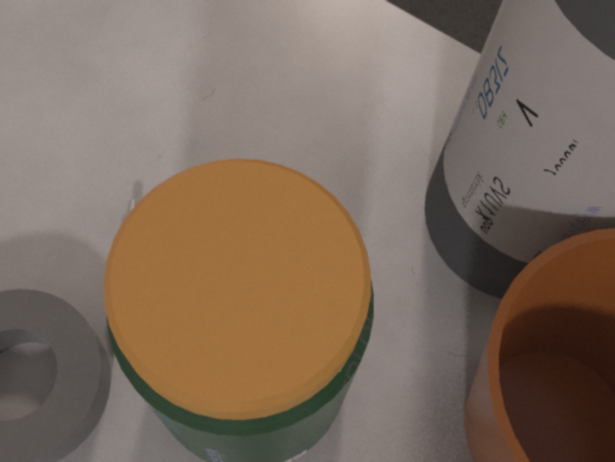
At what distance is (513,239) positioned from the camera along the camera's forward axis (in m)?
0.262

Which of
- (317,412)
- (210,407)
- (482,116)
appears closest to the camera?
(210,407)

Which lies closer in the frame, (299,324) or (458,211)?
(299,324)

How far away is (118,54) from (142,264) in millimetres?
182

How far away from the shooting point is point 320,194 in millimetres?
201

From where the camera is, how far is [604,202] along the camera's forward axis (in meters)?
0.224

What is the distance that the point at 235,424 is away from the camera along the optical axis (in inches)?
7.69

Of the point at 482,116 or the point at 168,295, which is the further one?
the point at 482,116

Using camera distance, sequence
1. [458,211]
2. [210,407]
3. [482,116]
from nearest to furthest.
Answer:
[210,407] → [482,116] → [458,211]

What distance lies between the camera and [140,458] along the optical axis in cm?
28.2

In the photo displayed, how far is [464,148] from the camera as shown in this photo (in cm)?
25.7

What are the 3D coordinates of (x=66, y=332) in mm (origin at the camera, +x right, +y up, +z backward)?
(-85, -36, -279)

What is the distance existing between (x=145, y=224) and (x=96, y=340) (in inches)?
3.86

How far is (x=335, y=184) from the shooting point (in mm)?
326

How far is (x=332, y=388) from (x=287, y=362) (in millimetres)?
22

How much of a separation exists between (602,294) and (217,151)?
16.2cm

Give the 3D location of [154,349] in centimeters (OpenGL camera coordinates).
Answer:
(-3.6, -2.8, -18.4)

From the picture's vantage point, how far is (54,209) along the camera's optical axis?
317 mm

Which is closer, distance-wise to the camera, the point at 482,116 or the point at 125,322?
the point at 125,322

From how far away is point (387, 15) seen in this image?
1.182 ft

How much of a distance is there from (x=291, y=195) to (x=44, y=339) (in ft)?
0.422

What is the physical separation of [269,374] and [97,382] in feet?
0.367

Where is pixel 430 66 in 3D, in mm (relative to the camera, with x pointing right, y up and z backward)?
(55, 73, -351)
